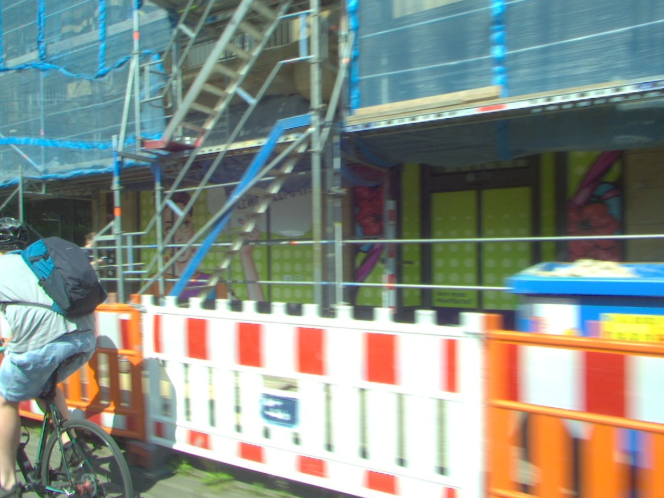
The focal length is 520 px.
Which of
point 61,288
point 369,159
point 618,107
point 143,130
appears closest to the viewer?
point 61,288

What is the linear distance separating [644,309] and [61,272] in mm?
2885

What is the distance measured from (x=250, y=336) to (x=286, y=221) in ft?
6.42

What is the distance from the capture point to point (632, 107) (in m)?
4.85

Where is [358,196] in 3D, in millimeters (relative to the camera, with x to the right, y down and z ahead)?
(407, -791, 8276)

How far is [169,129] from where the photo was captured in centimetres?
621

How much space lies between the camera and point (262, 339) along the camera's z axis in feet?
26.6

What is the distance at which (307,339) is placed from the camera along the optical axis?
26.9 feet

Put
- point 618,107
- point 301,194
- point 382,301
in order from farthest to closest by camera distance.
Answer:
point 301,194, point 382,301, point 618,107

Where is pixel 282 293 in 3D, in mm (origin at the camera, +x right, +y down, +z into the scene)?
(-859, 736, 8884)

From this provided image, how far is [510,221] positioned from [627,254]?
1595 mm

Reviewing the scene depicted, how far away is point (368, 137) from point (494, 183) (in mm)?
2840

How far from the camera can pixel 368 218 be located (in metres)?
8.19

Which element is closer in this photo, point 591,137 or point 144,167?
point 591,137

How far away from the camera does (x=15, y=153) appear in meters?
8.67

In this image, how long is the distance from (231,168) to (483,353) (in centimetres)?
408

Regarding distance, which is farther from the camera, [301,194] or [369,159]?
[301,194]

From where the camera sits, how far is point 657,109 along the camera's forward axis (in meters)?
4.77

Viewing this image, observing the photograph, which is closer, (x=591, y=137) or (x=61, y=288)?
(x=61, y=288)

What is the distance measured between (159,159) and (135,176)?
205 cm

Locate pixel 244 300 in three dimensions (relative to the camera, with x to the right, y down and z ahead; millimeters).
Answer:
(-1575, 894, 9191)

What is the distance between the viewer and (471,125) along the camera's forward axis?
541 cm

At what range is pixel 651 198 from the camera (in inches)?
256
